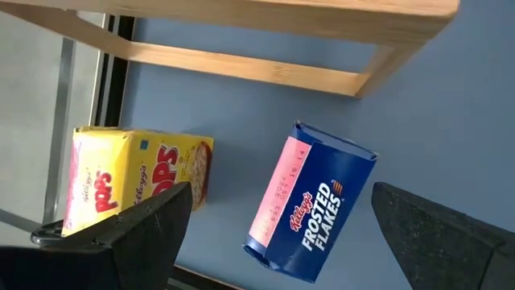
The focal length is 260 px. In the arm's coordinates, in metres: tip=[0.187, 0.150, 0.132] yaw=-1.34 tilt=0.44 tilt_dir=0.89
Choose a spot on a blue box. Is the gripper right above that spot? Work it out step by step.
Blue box: pixel (310, 210)
Spot straight below the gripper: (289, 188)
Offset right in the image ≈ 0.009 m
Offset up in the image ≈ -0.010 m
Image right, in the arm's axes = (cos(yaw), sin(yaw)) = (cos(-1.34), sin(-1.34)) = (0.229, -0.973)
Image up, in the arm's axes = (-sin(yaw), cos(yaw)) = (0.973, 0.229)
Move = offset right × image right + offset up × image up = 0.009 × (0.229, -0.973) + (-0.010) × (0.973, 0.229) = (-0.008, -0.011) m
New position = tip + move = (0.187, 0.150) + (-0.008, -0.011) = (0.179, 0.139) m
Length of the move = √((-0.008)² + (-0.011)²) = 0.014 m
Lined up (within 0.02 m)? 0.014 < 0.02, so yes
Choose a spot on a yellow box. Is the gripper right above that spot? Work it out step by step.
Yellow box: pixel (138, 174)
Spot straight below the gripper: (289, 188)
Offset right in the image ≈ -0.098 m
Offset up in the image ≈ 0.002 m
Image right, in the arm's axes = (cos(yaw), sin(yaw)) = (cos(-1.34), sin(-1.34)) = (0.229, -0.973)
Image up, in the arm's axes = (-sin(yaw), cos(yaw)) = (0.973, 0.229)
Move = offset right × image right + offset up × image up = -0.098 × (0.229, -0.973) + 0.002 × (0.973, 0.229) = (-0.020, 0.096) m
New position = tip + move = (0.187, 0.150) + (-0.020, 0.096) = (0.167, 0.246) m
Length of the move = √((-0.020)² + 0.096²) = 0.098 m
Lined up (within 0.02 m)? 0.098 ≥ 0.02, so no
